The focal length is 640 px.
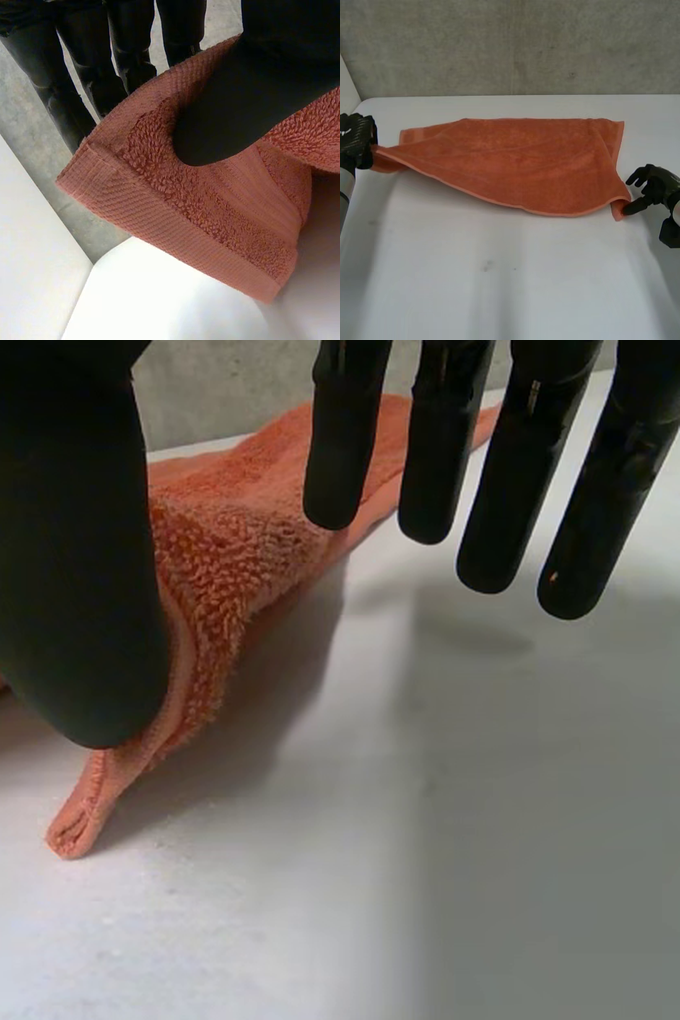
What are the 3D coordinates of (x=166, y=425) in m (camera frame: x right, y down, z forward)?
(-0.174, -0.256, 0.637)

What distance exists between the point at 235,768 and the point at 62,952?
0.143 feet

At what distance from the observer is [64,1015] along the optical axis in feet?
0.293

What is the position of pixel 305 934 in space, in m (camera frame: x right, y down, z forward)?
(-0.005, 0.038, 0.096)

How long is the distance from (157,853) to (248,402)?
58.8cm

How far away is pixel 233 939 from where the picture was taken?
96 millimetres

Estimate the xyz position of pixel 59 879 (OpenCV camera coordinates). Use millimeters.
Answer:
(-48, 34, 111)

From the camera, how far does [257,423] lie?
624mm

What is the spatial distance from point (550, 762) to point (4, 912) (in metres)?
0.097

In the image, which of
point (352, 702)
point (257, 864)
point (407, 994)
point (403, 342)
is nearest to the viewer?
point (407, 994)

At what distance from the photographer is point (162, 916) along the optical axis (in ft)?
0.332

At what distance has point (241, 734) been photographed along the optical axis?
13.7 centimetres

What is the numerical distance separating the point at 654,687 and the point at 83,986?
0.380 ft

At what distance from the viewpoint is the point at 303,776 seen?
0.406ft

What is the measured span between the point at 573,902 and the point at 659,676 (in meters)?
0.060

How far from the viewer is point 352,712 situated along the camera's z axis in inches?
5.47

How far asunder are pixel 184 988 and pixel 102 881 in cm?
2.7

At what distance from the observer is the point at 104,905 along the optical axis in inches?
4.11

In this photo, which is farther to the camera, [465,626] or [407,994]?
[465,626]

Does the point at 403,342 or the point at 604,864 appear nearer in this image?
the point at 604,864

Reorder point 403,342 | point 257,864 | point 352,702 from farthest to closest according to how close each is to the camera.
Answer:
point 403,342 > point 352,702 > point 257,864

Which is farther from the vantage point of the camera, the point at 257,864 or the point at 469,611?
the point at 469,611

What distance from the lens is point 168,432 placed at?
64.0 cm
